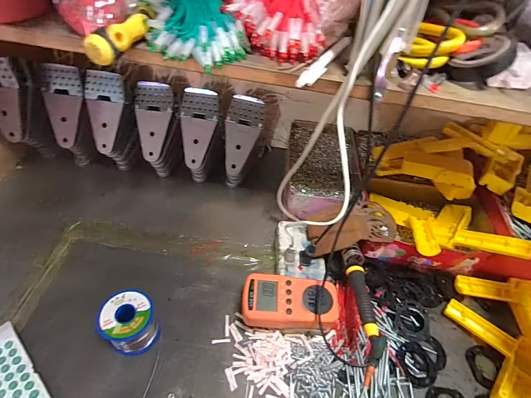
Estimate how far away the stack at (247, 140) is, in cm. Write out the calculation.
Opposite edges: (249, 95), (233, 187)
Physical span ≈ 17.8 cm
Span in pixels = √((249 − 233)² + (187 − 95)²) = 93 px
Focal length ≈ 310 px
Distance from the camera = focal length × physical span / span in pixels = 310 × 17.8 / 93 = 59.3 cm
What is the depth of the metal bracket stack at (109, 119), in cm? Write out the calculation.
Opposite edges: (115, 73), (117, 167)
Physical span ≈ 17.6 cm
Span in pixels = √((117 − 115)² + (167 − 73)²) = 94 px
Distance from the camera = focal length × physical span / span in pixels = 310 × 17.6 / 94 = 58.0 cm
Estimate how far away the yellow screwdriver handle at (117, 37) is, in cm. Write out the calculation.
Opposite edges: (85, 54), (152, 16)
Physical span ≈ 7.6 cm
Span in pixels = √((152 − 85)² + (54 − 16)²) = 77 px
Distance from the camera = focal length × physical span / span in pixels = 310 × 7.6 / 77 = 30.6 cm
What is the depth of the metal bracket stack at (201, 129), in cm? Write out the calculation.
Opposite edges: (199, 87), (199, 182)
Physical span ≈ 17.9 cm
Span in pixels = 182 − 87 = 95 px
Distance from the camera = focal length × physical span / span in pixels = 310 × 17.9 / 95 = 58.4 cm
